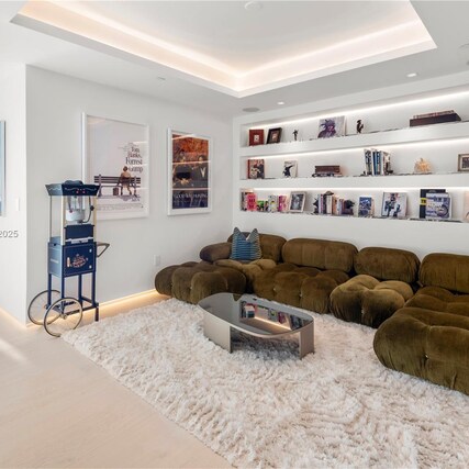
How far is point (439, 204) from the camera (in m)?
4.12
